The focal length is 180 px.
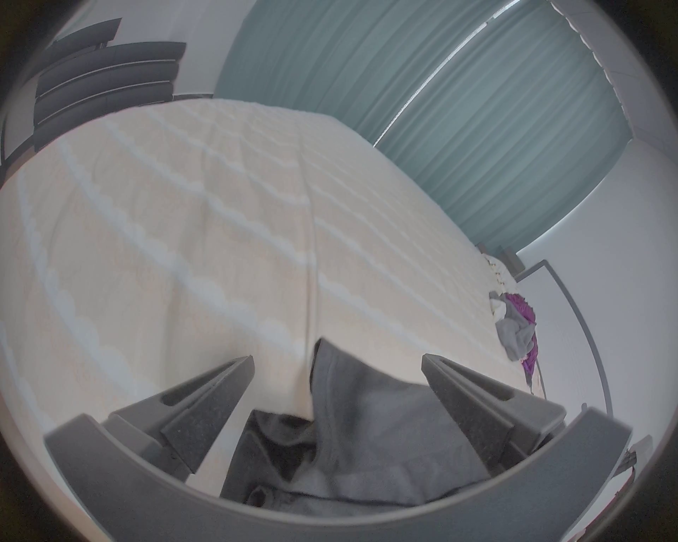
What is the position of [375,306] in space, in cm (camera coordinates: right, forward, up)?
(4.2, 20.6, -4.0)

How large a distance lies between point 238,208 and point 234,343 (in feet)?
0.433

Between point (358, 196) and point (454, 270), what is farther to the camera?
point (454, 270)

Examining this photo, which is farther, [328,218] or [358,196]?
[358,196]

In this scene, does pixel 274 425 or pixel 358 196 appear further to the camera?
pixel 358 196

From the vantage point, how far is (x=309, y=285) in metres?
0.167

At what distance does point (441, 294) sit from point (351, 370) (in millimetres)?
272

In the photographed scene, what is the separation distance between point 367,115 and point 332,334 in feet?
5.219

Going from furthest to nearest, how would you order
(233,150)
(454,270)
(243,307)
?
(454,270) → (233,150) → (243,307)

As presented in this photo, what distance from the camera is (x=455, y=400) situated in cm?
5.7

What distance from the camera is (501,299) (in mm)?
584

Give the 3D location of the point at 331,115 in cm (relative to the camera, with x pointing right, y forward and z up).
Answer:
(-5.4, 118.1, 124.3)

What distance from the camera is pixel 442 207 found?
1.414m

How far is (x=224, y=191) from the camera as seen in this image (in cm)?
16.8

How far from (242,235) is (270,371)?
0.383 ft

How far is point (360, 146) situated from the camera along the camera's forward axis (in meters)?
0.718

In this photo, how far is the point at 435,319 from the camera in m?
0.269

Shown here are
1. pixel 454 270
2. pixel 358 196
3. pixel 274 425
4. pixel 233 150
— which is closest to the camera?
pixel 274 425

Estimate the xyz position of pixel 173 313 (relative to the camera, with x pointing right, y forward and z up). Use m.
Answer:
(-0.105, 0.091, -0.027)

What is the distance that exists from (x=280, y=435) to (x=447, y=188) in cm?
172.4

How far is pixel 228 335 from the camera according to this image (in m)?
0.107

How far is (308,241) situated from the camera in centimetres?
19.6

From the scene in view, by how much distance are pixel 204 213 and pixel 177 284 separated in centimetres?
7.6
